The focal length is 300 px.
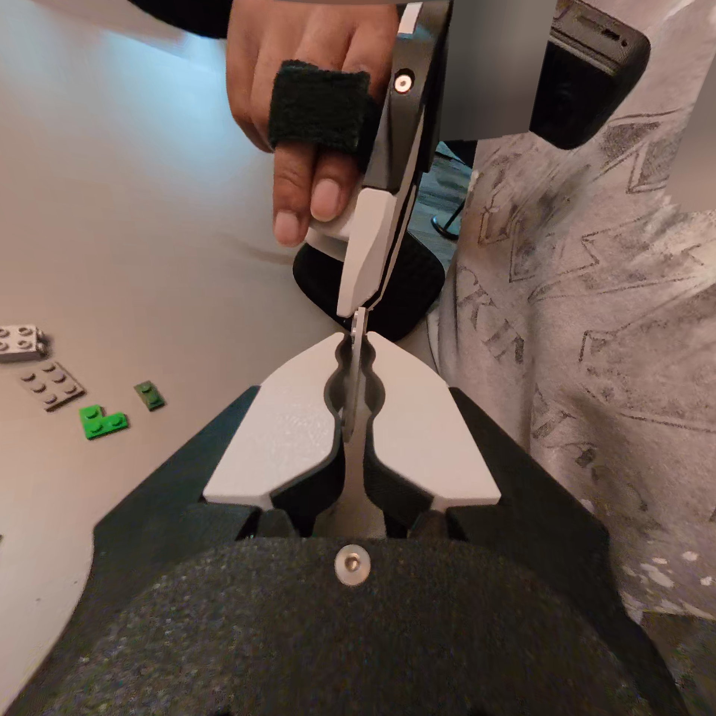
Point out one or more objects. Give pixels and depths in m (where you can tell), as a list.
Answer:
- dark green plate [149, 395]: 0.164 m
- white table [135, 232]: 0.222 m
- thin grey lego plate [358, 371]
- light grey brick [21, 343]: 0.149 m

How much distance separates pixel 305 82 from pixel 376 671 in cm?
16.9

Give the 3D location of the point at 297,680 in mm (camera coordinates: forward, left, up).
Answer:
(38, 8, -41)

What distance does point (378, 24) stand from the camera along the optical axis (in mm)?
124

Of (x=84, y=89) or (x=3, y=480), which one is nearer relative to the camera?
(x=3, y=480)

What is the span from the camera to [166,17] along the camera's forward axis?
19.0 centimetres

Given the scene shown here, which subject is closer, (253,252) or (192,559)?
(192,559)

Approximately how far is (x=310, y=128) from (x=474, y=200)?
7.26 inches

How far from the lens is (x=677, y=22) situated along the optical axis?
0.155 meters

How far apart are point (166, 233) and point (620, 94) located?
282 mm

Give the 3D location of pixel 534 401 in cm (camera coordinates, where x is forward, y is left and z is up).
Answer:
(19.9, -11.7, -2.9)

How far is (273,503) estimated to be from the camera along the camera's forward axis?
6.3cm

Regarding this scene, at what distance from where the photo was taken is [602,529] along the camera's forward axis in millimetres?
153

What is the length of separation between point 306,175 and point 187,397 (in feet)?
0.446

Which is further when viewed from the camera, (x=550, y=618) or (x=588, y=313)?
(x=588, y=313)

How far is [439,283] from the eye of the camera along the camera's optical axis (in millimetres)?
325

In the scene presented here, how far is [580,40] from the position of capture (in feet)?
0.419

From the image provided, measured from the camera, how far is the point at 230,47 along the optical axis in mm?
142
